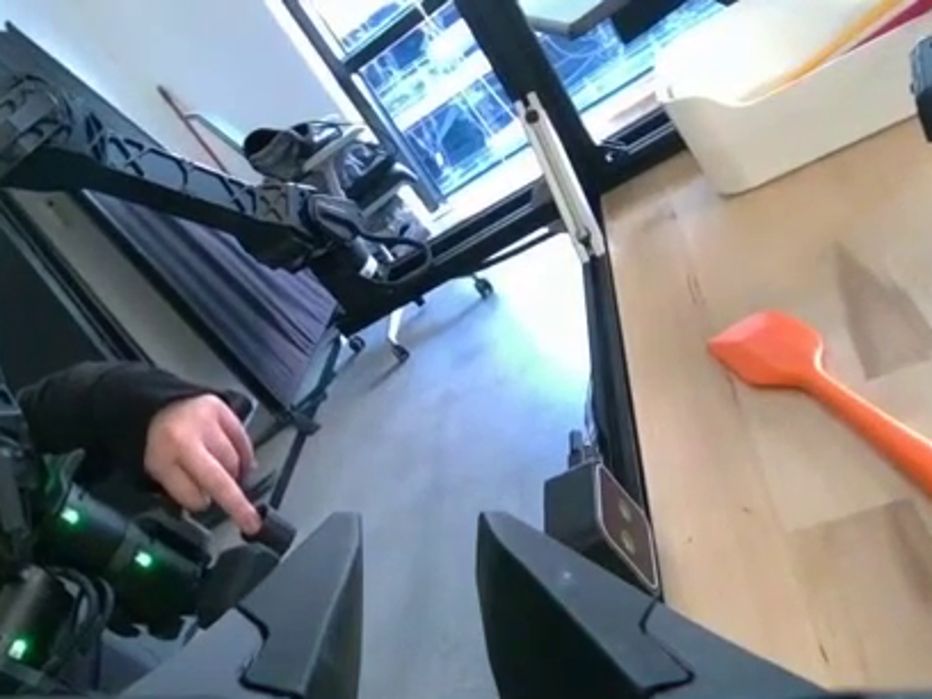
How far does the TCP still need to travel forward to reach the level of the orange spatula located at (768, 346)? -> Approx. 10.0 inches.
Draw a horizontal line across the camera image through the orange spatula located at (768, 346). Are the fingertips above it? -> No.
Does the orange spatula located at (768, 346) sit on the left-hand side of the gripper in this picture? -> no
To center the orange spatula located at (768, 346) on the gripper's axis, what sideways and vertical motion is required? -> Right: 7.5 inches; down: 1.6 inches.
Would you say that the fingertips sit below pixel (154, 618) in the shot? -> No.
